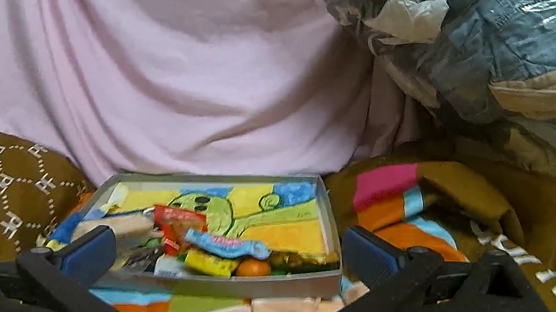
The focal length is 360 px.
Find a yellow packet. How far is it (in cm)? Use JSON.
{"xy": [210, 263], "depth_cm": 35.1}
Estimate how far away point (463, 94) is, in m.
0.364
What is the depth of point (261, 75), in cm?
60.9
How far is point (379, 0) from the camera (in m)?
0.387
